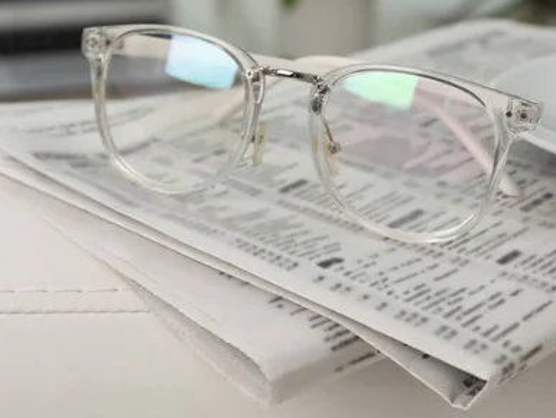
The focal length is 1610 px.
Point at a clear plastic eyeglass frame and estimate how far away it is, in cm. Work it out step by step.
Location: (321, 86)
Edge pixels: (91, 73), (507, 155)
Size in the image = √((507 − 91)² + (155 − 73)²) = 424 px
Real size ≈ 12.5 cm
Distance from the camera = focal length × real size / size in the image = 1610 × 12.5 / 424 = 47.5 cm
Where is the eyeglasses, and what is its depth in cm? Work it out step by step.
Location: (351, 133)
Edge pixels: (96, 90), (516, 185)
Size in the image = √((516 − 96)² + (185 − 90)²) = 431 px
Real size ≈ 13.2 cm
Distance from the camera = focal length × real size / size in the image = 1610 × 13.2 / 431 = 49.3 cm
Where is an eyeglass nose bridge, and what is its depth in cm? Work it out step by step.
Location: (301, 78)
Edge pixels: (260, 67), (324, 96)
Size in the image = √((324 − 260)² + (96 − 67)²) = 70 px
Real size ≈ 2.0 cm
Distance from the camera = focal length × real size / size in the image = 1610 × 2.0 / 70 = 46.0 cm
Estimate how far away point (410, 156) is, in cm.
50.1
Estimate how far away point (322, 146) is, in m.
0.471
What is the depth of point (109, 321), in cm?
42.2
